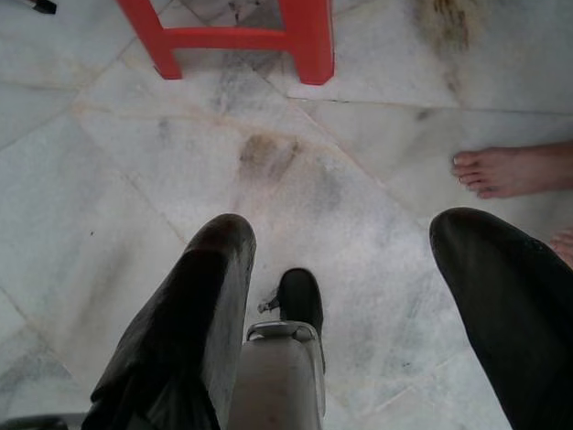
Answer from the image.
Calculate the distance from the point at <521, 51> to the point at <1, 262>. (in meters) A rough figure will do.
The actual distance between the point at <521, 51> and the point at <1, 262> is close to 1.03 meters.

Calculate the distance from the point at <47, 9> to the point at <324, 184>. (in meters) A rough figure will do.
The actual distance between the point at <47, 9> and the point at <324, 184> is close to 0.66 meters.

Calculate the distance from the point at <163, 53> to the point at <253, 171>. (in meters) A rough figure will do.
The actual distance between the point at <163, 53> and the point at <253, 171> is close to 0.25 meters.

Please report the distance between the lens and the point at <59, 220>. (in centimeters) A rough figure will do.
In camera coordinates, the point at <59, 220> has a depth of 70 centimeters.

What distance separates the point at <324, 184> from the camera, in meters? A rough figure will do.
The point at <324, 184> lies at roughly 0.66 meters from the camera.

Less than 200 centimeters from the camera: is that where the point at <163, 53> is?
yes

